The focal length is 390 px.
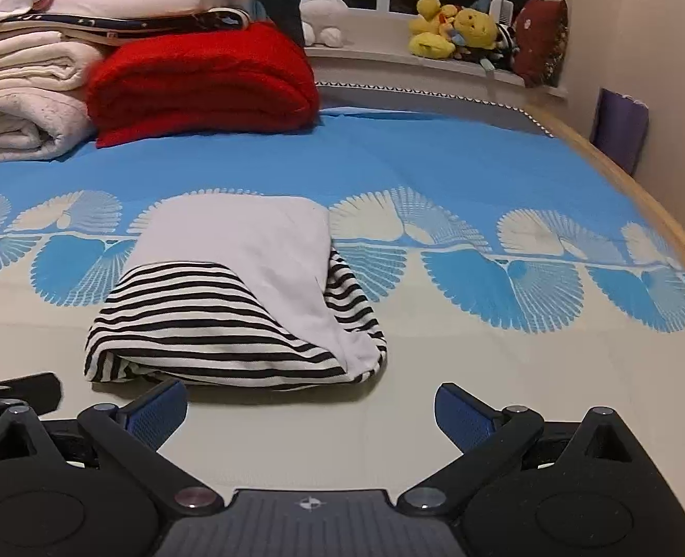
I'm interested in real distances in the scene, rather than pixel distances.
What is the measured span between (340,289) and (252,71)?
61.4cm

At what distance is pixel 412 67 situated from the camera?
4.130 ft

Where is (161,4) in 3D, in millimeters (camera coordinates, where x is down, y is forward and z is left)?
(-691, 716, 431)

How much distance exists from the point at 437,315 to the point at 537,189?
0.51 metres

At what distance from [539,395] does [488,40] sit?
1.41 meters

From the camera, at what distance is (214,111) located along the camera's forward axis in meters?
0.84

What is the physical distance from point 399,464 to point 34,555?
324 mm

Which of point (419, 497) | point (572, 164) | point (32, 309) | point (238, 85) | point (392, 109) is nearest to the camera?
point (419, 497)

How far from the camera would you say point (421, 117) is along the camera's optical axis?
3.474 feet

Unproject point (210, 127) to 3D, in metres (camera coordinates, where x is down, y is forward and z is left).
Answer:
(-0.375, 0.870, 0.319)

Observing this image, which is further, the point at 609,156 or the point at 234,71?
the point at 609,156

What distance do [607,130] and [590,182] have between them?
46.9 centimetres

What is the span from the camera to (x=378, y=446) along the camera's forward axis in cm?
32.6

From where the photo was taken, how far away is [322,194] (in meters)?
0.67

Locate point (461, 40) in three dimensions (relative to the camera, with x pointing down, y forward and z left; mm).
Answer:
(-918, 1258, -477)

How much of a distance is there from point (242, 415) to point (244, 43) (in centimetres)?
82.9

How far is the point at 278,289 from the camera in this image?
392 mm

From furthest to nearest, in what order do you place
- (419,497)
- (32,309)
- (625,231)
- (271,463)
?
(625,231) > (32,309) > (271,463) > (419,497)

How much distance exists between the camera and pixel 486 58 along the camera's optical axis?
131.2 cm

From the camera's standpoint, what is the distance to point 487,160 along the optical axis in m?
0.87

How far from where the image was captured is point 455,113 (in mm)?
1145

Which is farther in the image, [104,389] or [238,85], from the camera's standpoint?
[238,85]

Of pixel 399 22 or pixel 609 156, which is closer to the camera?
pixel 609 156
